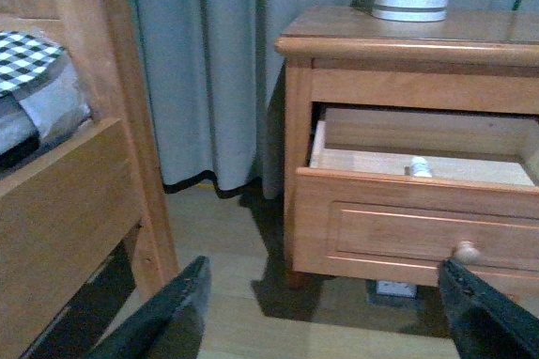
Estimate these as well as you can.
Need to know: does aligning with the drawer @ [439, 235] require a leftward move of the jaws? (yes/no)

No

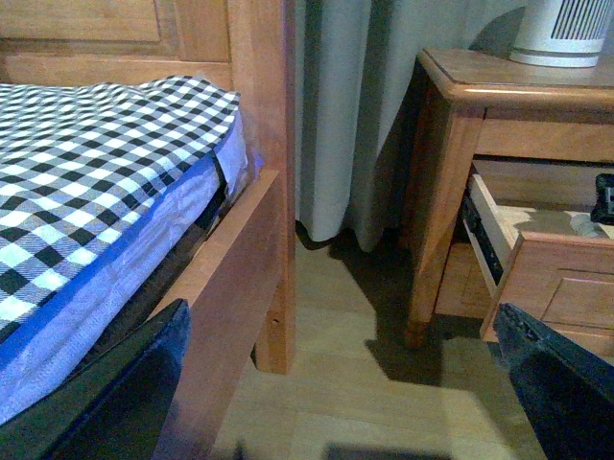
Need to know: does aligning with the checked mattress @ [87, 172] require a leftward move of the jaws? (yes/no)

Yes

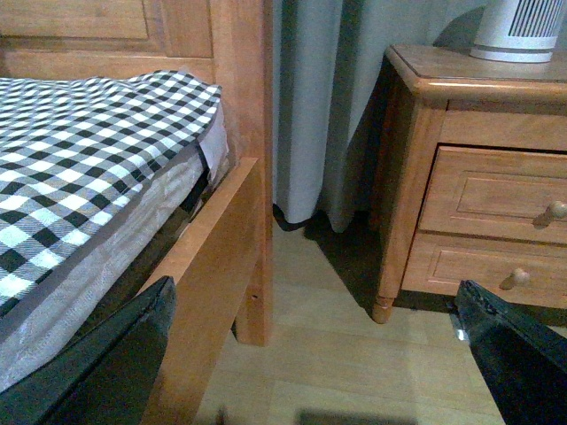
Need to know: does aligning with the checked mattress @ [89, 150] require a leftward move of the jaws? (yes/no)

Yes

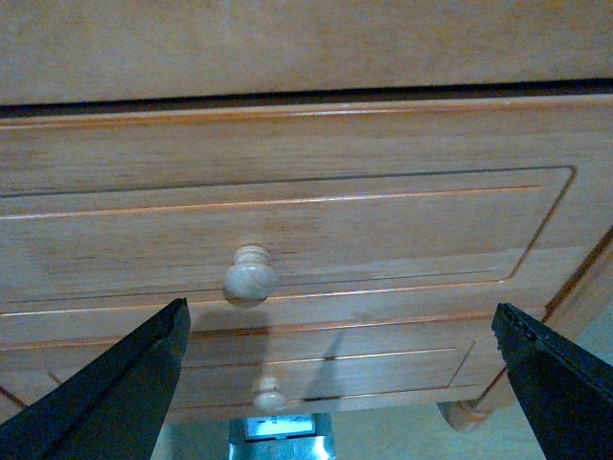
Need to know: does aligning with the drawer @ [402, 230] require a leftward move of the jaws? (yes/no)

No

